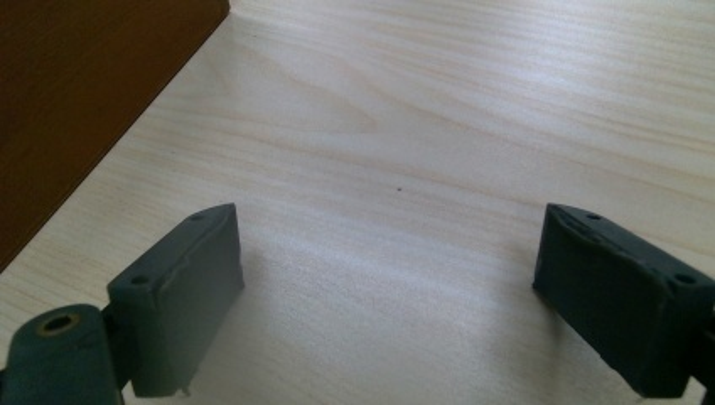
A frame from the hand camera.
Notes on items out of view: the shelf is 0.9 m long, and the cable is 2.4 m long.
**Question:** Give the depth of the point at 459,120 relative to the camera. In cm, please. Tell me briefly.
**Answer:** Depth: 12.9 cm.

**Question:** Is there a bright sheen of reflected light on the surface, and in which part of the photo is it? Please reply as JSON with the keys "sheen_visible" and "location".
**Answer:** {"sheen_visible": true, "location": "top right"}

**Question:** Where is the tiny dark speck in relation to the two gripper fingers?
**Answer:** The tiny dark speck lies on the surface beyond the fingertips, between the left and right fingers as seen in the photo.

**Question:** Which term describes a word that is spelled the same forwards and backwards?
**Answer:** A palindrome

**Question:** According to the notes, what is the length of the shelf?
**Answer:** The shelf is 0.9 m long.

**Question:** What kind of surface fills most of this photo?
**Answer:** Most of the photo shows a pale surface with a wood-grain pattern.

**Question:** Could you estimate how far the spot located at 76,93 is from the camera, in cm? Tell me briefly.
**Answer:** Roughly 11.4 cm from the viewpoint.

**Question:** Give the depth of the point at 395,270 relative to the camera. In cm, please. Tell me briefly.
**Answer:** 10.4 cm or so.

